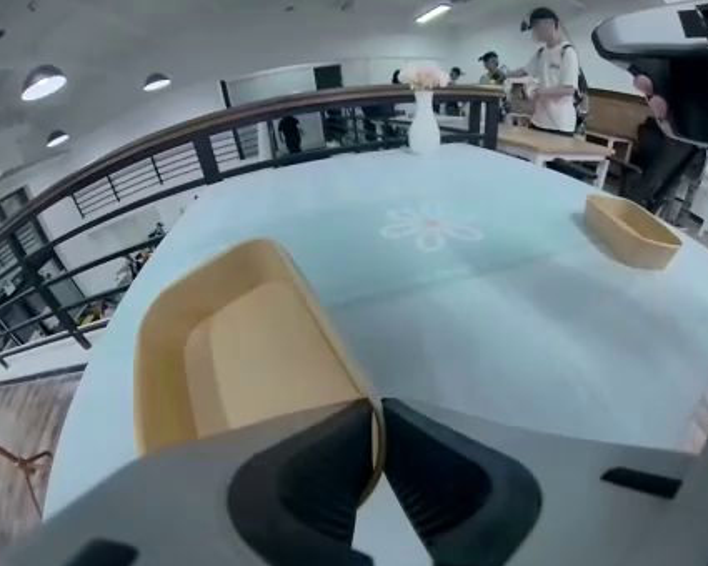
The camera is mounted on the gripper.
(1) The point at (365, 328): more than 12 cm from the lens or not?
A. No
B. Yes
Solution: B
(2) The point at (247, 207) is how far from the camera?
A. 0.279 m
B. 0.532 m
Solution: B
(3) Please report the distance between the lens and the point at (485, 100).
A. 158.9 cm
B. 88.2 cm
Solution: B
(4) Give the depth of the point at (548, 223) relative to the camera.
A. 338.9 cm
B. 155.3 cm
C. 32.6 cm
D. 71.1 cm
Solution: C
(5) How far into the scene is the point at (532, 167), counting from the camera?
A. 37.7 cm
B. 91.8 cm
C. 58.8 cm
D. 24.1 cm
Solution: C
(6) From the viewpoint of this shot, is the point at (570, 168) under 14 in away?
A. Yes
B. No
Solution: B
